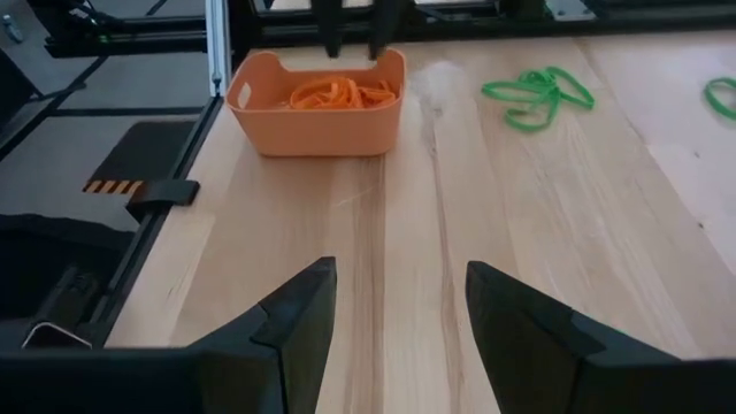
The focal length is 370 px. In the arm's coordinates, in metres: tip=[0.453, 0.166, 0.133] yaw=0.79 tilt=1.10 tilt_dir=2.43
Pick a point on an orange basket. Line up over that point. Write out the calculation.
Orange basket: at (290, 132)
Spot straight below the gripper: (417, 403)
Gap right in the image ≈ -0.090 m
Gap up in the image ≈ 0.201 m
Image right, in the arm's axes = (cos(yaw), sin(yaw)) = (cos(0.79), sin(0.79)) = (0.704, 0.710)
Image up, in the arm's axes = (-sin(yaw), cos(yaw)) = (-0.710, 0.704)
Move = gap right · image right + gap up · image up = -0.090 · (0.704, 0.710) + 0.201 · (-0.710, 0.704) = (-0.206, 0.078) m
Goal = tip + move = (0.453, 0.166) + (-0.206, 0.078) = (0.247, 0.244) m
Distance to move = √((-0.206)² + 0.078²) = 0.220 m
Lined up before moving (within 0.02 m)? 0.220 ≥ 0.02, so no
